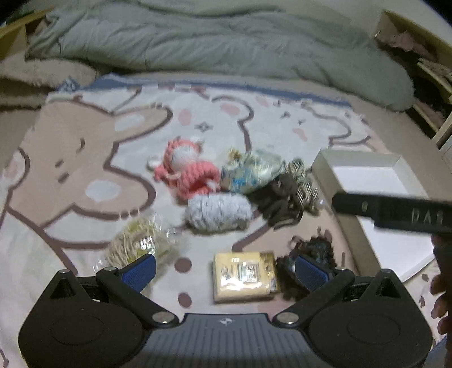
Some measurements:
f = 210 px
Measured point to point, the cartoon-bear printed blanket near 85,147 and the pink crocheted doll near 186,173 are 0.23 m apart.
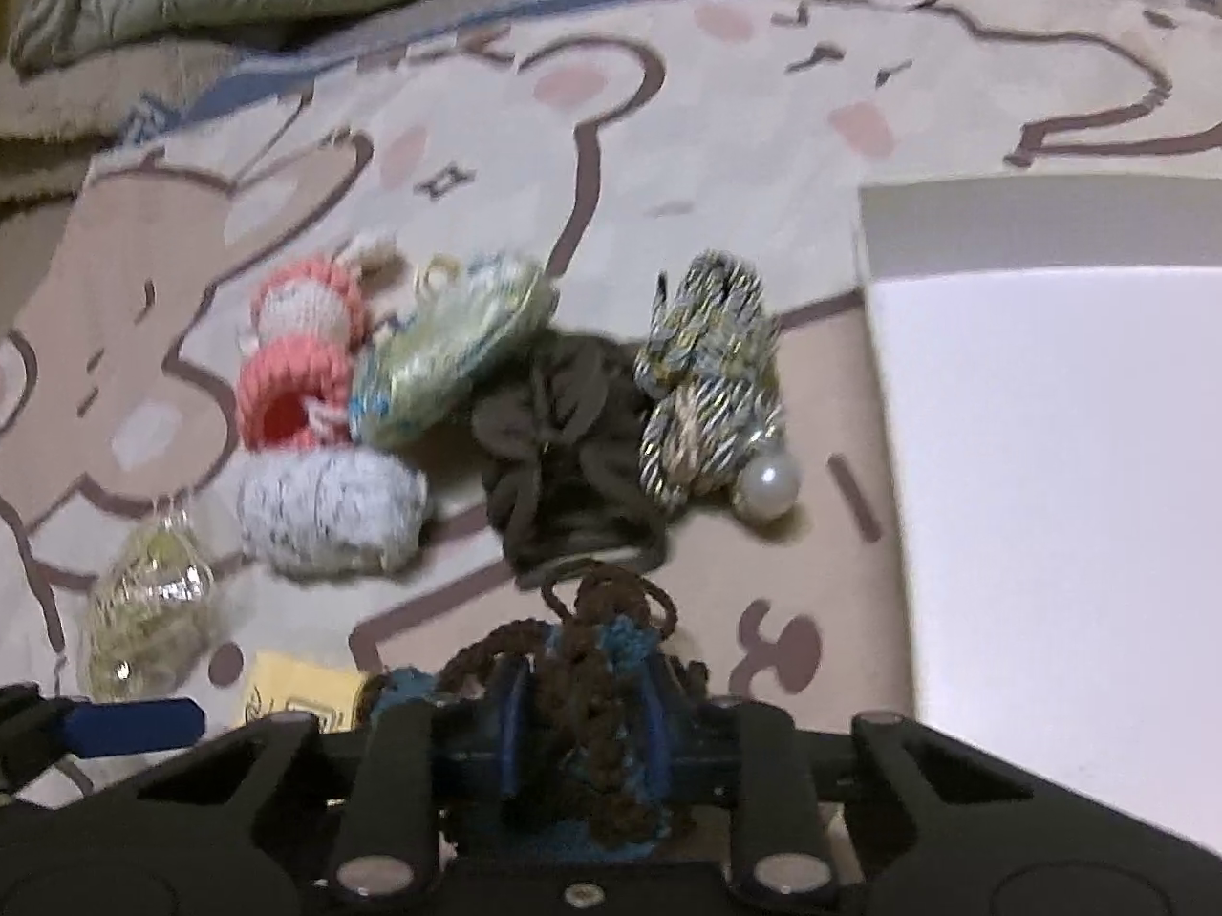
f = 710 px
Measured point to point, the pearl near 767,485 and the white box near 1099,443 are 0.12 m apart.
